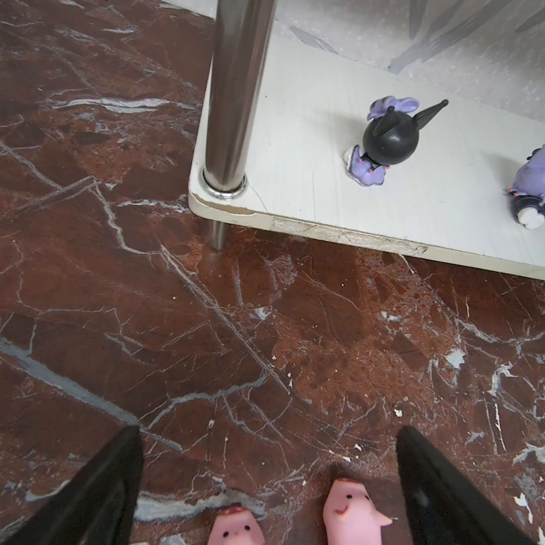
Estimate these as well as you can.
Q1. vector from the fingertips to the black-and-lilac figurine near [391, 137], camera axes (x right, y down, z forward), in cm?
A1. (7.6, -13.0, 9.9)

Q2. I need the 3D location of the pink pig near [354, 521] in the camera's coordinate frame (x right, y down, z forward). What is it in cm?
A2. (4.5, 12.9, 16.8)

